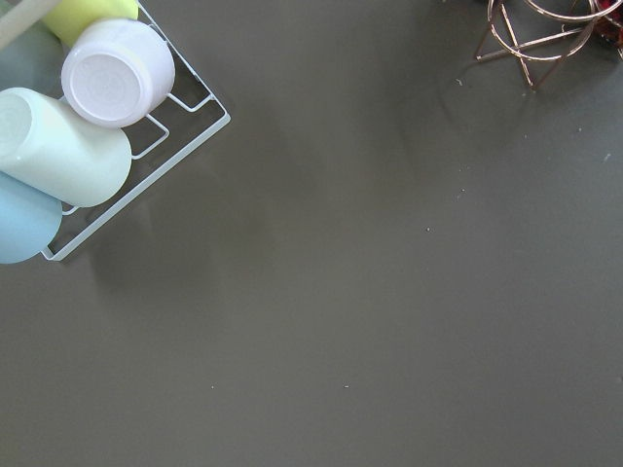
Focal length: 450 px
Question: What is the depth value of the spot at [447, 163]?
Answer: 42.3 cm

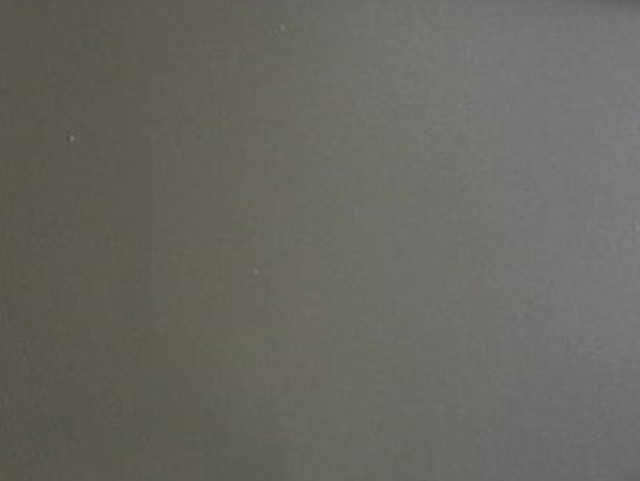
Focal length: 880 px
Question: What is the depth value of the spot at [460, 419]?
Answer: 24.6 cm

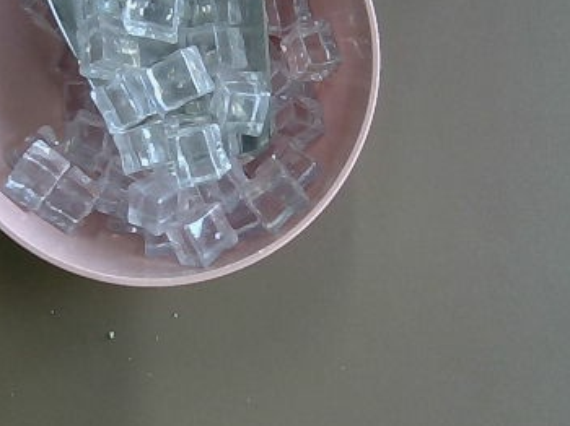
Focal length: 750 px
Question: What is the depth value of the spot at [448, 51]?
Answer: 43.2 cm

